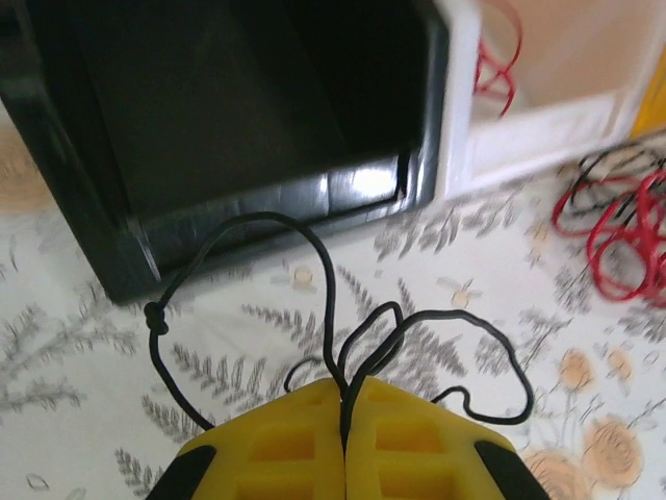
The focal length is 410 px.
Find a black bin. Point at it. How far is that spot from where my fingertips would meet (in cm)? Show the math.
Where the fingertips would meet: pixel (344, 399), depth ~ 9.4 cm
Black bin: pixel (260, 199), depth ~ 13.0 cm
Forward = object depth - fingertip depth = 13.0 - 9.4 = 3.6 cm
Right of the fingertips ~ -2.6 cm
Down from the fingertips ~ -5.1 cm
Straight-line distance = sqrt(forward**2 + right**2 + down**2) = sqrt(3.6**2 + (-2.6)**2 + (-5.1)**2) = 6.8 cm
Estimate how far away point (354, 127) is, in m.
0.173
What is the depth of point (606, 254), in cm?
21.7
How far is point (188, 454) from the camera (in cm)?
6.2
